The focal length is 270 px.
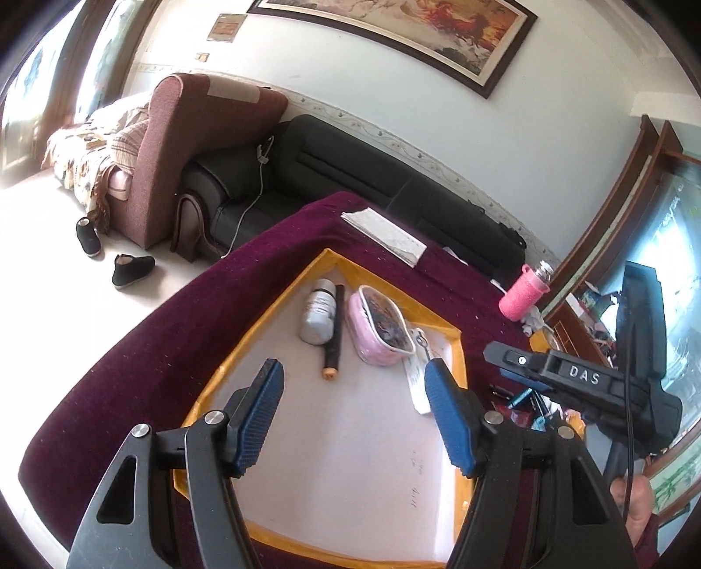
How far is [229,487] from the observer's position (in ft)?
0.162

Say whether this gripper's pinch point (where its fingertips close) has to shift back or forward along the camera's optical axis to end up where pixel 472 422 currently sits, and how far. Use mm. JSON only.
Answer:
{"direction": "back", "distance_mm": 58}

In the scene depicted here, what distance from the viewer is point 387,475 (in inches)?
7.55

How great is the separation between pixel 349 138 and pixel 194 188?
0.915 metres

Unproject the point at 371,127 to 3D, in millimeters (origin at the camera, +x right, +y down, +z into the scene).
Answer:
(124, -1070, 1458)

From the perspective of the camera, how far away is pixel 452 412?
8.1cm

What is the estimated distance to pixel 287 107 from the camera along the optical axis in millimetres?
1445

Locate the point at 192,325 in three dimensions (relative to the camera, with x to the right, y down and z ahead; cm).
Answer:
(-13.6, 2.5, 20.0)

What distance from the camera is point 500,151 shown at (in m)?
1.363

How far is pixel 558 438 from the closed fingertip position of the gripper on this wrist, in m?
0.099

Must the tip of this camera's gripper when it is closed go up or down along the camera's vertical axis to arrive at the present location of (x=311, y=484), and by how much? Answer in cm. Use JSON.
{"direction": "down", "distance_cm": 10.2}

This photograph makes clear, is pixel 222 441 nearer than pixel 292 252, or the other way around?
pixel 222 441

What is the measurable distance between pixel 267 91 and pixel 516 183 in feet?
5.482

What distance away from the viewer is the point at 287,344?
0.802ft

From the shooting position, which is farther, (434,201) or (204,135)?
(434,201)

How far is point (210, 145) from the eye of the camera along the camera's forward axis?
1.019m

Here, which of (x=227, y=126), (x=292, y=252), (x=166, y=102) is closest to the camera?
(x=292, y=252)

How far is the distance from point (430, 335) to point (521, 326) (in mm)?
468

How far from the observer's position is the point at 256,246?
1.090 ft

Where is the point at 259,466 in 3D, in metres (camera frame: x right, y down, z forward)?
(-0.064, 0.119, 0.153)

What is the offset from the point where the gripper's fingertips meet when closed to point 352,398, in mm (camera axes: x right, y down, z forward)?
(1, 60, 108)

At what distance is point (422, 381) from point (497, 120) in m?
1.770

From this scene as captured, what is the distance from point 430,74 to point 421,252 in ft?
4.691

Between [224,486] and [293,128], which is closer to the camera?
[224,486]

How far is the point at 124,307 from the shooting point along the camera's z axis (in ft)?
2.730

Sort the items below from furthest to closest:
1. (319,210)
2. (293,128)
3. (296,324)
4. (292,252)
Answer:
(293,128) > (319,210) > (292,252) > (296,324)

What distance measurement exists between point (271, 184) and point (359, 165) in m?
0.496
